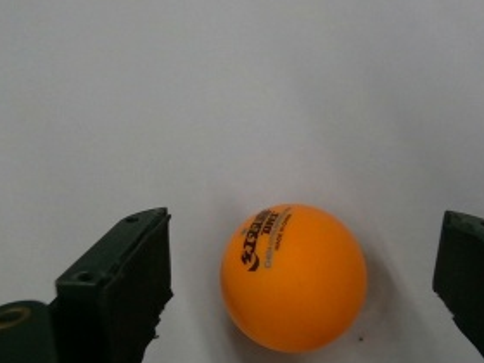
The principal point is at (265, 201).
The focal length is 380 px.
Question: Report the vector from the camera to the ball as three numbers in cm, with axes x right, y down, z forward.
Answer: (0.7, 1.8, 9.2)

